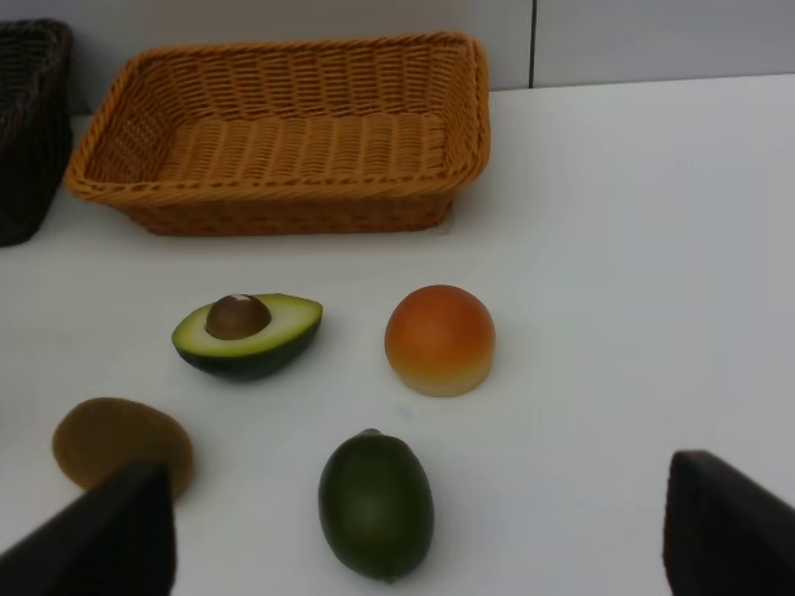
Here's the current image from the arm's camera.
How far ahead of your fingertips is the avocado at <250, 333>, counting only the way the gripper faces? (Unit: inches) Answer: 12.2
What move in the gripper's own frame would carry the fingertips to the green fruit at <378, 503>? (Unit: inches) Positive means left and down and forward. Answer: (0.3, 5.9, 7.4)
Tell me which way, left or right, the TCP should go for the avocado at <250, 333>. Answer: left
